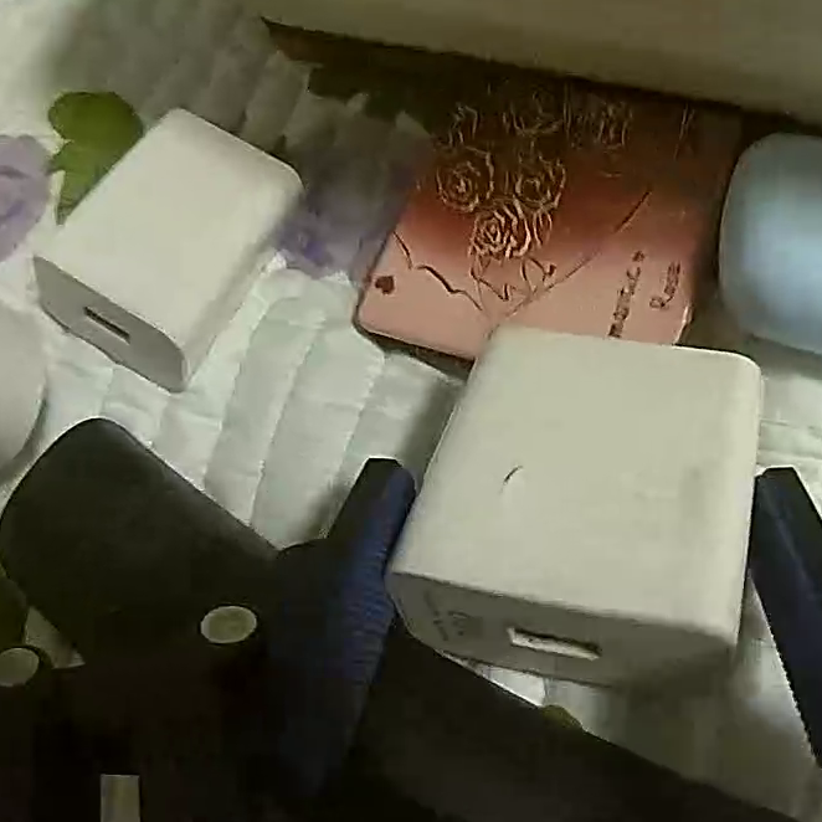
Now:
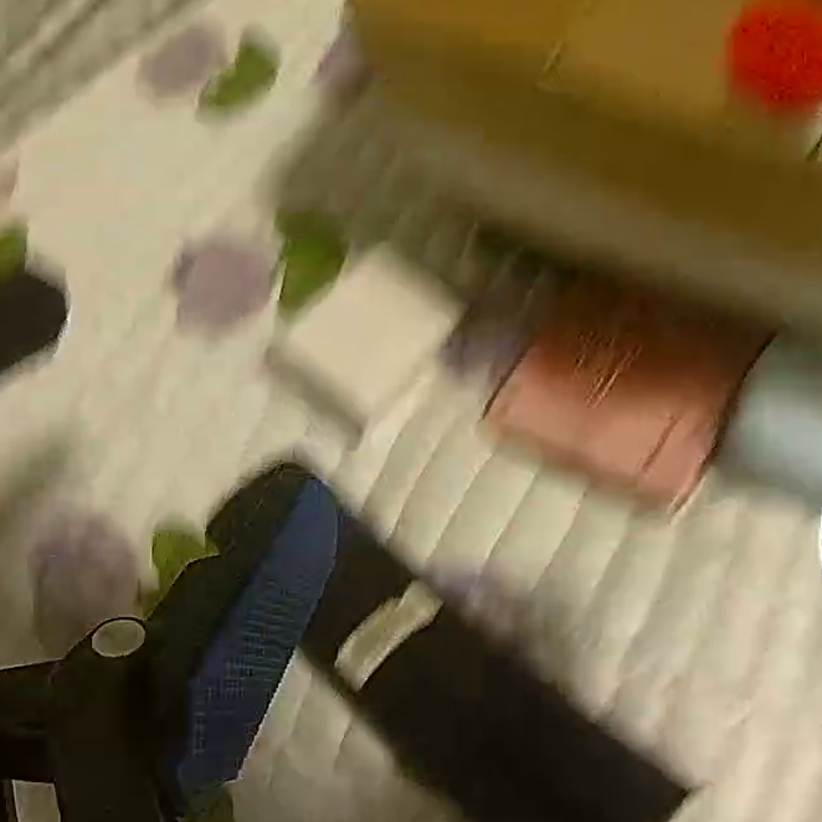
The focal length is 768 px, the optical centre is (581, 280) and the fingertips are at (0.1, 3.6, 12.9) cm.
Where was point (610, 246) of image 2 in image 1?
[503, 21]
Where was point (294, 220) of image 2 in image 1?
[72, 112]
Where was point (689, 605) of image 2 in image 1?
[715, 515]
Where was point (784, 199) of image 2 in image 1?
out of view
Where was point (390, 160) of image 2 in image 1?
[194, 9]
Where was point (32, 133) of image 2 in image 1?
out of view
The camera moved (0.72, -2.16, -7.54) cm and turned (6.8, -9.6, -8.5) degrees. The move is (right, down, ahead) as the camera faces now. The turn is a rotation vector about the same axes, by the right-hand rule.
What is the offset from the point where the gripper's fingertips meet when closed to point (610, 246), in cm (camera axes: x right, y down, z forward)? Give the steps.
Same point in image 1: (503, 21)
Lens distortion: small
Without the rotation = (503, 21) rotated by (-6.8, 9.6, 8.5) degrees = (663, 120)
Parallax in y = 120 − 246 = -126 px
Pixels from centre = 120 − 280 = -160 px
Depth = (focal length × move down − pixels from centre × move ahead) ÷ parallax = (768 × (-2.16) − (-160) × (-7.54)) ÷ (-126) = (-1658.88 − 1206.4) ÷ (-126) = -2865.28 ÷ (-126) = 22.7 cm
Right of the camera = (x − centre x) × depth ÷ focal length = (610 − 581) × 22.7 ÷ 768 = 0.9 cm
Down from the camera = (y − centre y) × depth ÷ focal length = (246 − 280) × 22.7 ÷ 768 = -1.0 cm
From the fingertips = (right, down, depth) − fingertips = (0.9, -1.0, 22.7) − (0.1, 3.6, 12.9) = (0.8, -4.6, 9.8) cm
Between the fingers? no
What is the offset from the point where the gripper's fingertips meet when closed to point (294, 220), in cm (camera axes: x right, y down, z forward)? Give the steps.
Same point in image 1: (72, 112)
Lens distortion: too large to triangulate
Depth by eye ≈ 27.0 cm
Right of the camera ≈ -10.6 cm
Down from the camera ≈ -2.2 cm
From the fingertips = (right, down, depth) − fingertips = (-10.6, -2.2, 27.0) − (0.1, 3.6, 12.9) = (-10.7, -5.8, 14.1) cm
Between the fingers? no
